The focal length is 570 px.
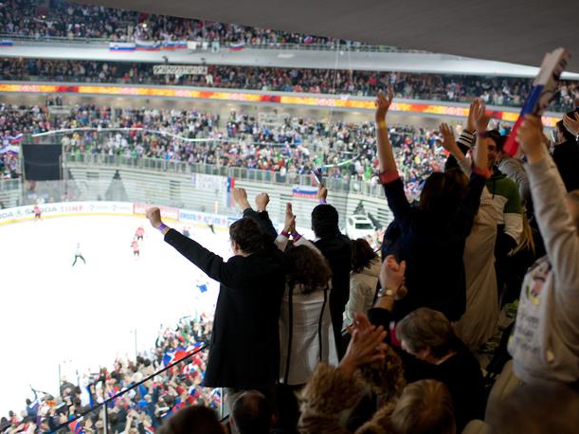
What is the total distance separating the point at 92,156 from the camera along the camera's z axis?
1971 cm

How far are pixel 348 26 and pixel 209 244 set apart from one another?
529 inches

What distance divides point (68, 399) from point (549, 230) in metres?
7.32

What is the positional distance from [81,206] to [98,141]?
5.96 meters

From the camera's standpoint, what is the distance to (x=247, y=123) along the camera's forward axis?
83.6 ft

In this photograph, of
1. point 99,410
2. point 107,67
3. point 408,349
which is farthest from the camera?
point 107,67

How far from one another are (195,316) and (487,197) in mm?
9727

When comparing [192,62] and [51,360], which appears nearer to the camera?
[51,360]

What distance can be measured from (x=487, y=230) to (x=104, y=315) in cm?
1091

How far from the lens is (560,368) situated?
1507mm

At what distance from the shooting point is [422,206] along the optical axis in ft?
6.84

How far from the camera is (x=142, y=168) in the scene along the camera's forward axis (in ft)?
64.0

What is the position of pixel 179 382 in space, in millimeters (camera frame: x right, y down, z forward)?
(-657, 988, 3402)

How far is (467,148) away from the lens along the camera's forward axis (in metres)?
2.77

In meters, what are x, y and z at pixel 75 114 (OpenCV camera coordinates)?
(-9.75, -4.68, 25.91)

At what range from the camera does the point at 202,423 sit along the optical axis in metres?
1.42

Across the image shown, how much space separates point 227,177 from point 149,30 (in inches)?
514

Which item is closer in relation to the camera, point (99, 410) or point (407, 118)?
point (99, 410)

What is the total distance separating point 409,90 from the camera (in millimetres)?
22816

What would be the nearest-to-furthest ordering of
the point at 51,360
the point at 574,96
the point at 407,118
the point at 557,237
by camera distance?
the point at 557,237 → the point at 51,360 → the point at 574,96 → the point at 407,118

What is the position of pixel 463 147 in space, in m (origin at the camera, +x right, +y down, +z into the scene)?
(0.84, -0.34, 2.76)

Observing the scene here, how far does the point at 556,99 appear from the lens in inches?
695

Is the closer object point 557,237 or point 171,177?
point 557,237
